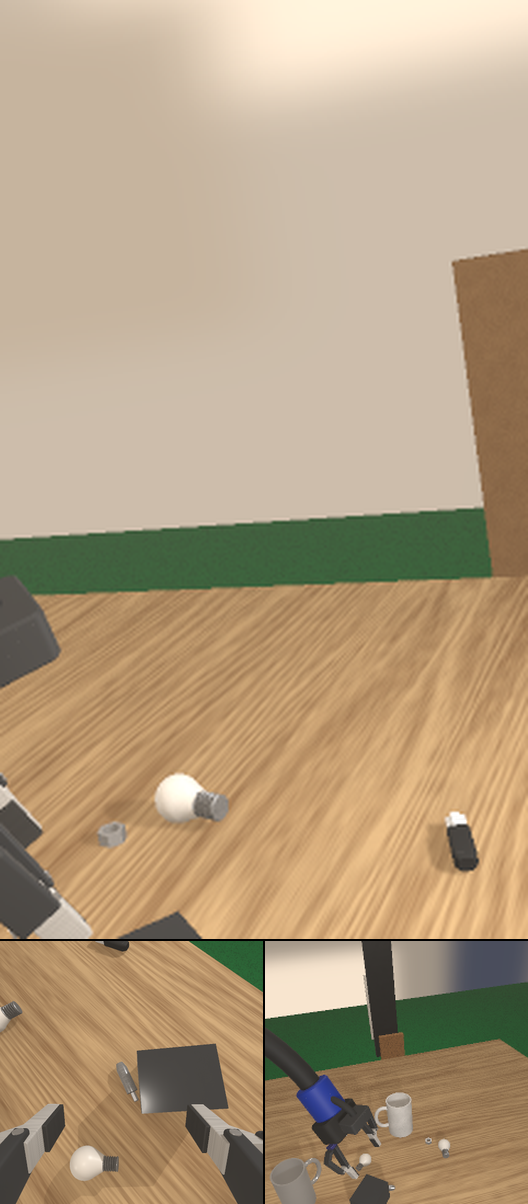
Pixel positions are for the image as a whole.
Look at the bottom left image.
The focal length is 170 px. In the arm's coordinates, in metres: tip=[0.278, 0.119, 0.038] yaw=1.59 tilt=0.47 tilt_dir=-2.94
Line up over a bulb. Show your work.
Bulb: pixel (91, 1163)
Where the gripper would land: (130, 1112)
Offset right in the image ≈ -0.035 m
Offset up in the image ≈ -0.044 m
Image right, in the arm's axes = (cos(yaw), sin(yaw)) = (cos(1.59), sin(1.59)) = (-0.019, 1.000)
Image up, in the arm's axes = (-sin(yaw), cos(yaw)) = (-1.000, -0.019)
Move = offset right × image right + offset up × image up = -0.035 × (-0.019, 1.000) + (-0.044) × (-1.000, -0.019) = (0.045, -0.034) m
New position = tip + move = (0.278, 0.119) + (0.045, -0.034) = (0.323, 0.085) m
Length of the move = √(0.045² + (-0.034)²) = 0.056 m
Lined up before moving (within 0.02 m)? 0.056 ≥ 0.02, so no
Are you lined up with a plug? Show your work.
Plug: pixel (127, 1080)
Where the gripper would land: (130, 1112)
Offset right in the image ≈ -0.003 m
Offset up in the image ≈ 0.035 m
Image right, in the arm's axes = (cos(yaw), sin(yaw)) = (cos(1.59), sin(1.59)) = (-0.019, 1.000)
Image up, in the arm's axes = (-sin(yaw), cos(yaw)) = (-1.000, -0.019)
Move = offset right × image right + offset up × image up = -0.003 × (-0.019, 1.000) + 0.035 × (-1.000, -0.019) = (-0.035, -0.004) m
New position = tip + move = (0.278, 0.119) + (-0.035, -0.004) = (0.243, 0.115) m
Length of the move = √((-0.035)² + (-0.004)²) = 0.035 m
Lined up (within 0.02 m)? 0.035 ≥ 0.02, so no
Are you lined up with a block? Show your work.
Block: pixel (180, 1079)
Where the gripper would land: (130, 1112)
Offset right in the image ≈ 0.044 m
Offset up in the image ≈ 0.028 m
Image right, in the arm's axes = (cos(yaw), sin(yaw)) = (cos(1.59), sin(1.59)) = (-0.019, 1.000)
Image up, in the arm's axes = (-sin(yaw), cos(yaw)) = (-1.000, -0.019)
Move = offset right × image right + offset up × image up = 0.044 × (-0.019, 1.000) + 0.028 × (-1.000, -0.019) = (-0.029, 0.043) m
New position = tip + move = (0.278, 0.119) + (-0.029, 0.043) = (0.249, 0.162) m
Length of the move = √((-0.029)² + 0.043²) = 0.052 m
Lined up (within 0.02 m)? 0.052 ≥ 0.02, so no
